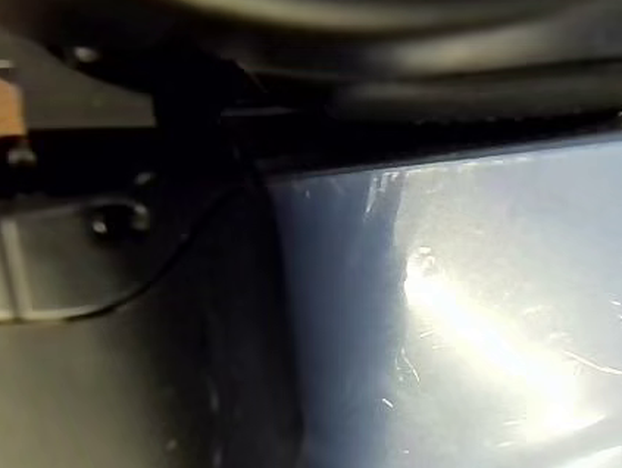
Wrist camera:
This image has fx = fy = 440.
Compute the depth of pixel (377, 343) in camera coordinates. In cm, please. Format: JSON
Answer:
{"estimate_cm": 8.1}
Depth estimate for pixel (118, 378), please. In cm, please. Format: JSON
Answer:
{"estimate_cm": 5.6}
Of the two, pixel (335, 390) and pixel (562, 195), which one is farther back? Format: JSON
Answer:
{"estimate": "pixel (335, 390)"}
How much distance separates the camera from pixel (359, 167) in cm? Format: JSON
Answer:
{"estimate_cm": 7.0}
